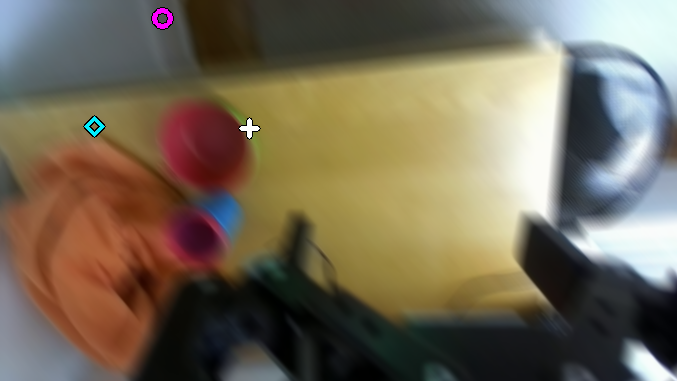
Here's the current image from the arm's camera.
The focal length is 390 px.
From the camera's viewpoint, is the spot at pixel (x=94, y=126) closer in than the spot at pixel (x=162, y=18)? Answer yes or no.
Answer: Yes.
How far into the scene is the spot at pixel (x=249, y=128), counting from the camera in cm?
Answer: 51.5 centimetres.
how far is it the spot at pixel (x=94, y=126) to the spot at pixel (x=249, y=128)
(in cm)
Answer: 24.1 centimetres.
